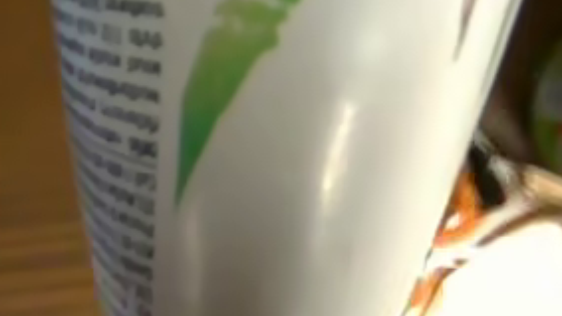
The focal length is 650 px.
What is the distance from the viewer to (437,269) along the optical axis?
0.807 ft

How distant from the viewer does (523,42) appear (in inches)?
10.14

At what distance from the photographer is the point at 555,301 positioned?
0.860 ft

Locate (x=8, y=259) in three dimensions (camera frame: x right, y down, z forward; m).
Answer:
(-0.106, 0.039, 0.239)

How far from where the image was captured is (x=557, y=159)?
0.251 metres

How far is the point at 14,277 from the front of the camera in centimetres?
24.1

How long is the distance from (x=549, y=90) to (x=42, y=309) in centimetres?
21.1

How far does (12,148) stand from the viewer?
231 millimetres

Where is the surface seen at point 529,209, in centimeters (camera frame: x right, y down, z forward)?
(9.2, 2.0, 25.1)

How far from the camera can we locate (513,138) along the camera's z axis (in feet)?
0.869

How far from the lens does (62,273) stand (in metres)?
0.244

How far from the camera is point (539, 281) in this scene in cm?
25.7

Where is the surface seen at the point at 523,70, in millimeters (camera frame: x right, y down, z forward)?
(92, -33, 260)
